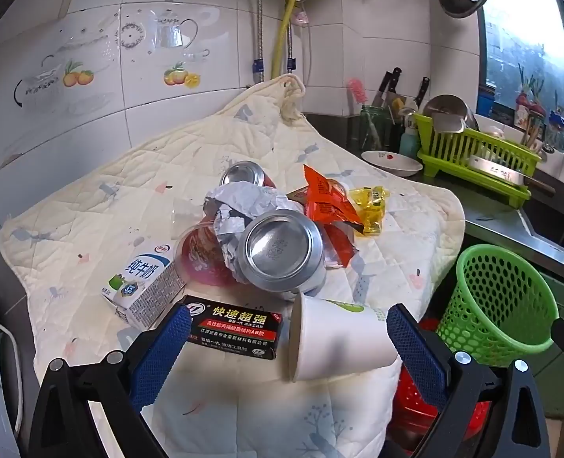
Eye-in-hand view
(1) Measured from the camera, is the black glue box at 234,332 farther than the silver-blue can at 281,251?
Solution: yes
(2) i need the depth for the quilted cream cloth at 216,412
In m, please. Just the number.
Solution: 0.154
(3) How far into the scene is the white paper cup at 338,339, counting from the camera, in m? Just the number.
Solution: 0.158
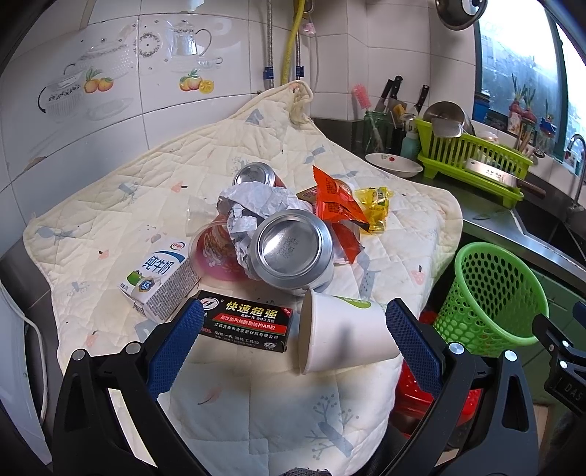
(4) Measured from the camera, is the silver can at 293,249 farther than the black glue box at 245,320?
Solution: no
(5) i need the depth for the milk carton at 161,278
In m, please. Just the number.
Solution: 0.215
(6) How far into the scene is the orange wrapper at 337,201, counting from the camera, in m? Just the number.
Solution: 0.262
